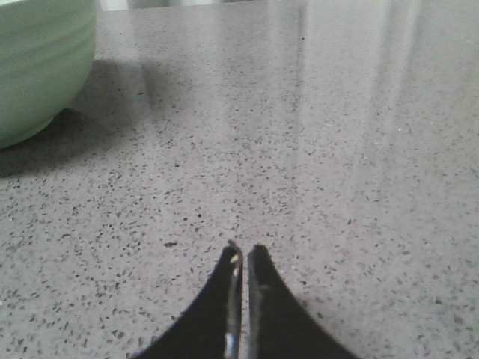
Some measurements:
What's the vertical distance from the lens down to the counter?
5 inches
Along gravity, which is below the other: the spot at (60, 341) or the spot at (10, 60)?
the spot at (60, 341)
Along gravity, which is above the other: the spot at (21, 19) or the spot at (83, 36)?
the spot at (21, 19)
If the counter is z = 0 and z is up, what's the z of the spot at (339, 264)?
0 inches
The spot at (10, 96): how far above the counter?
2 inches
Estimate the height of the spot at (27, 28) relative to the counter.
3 inches
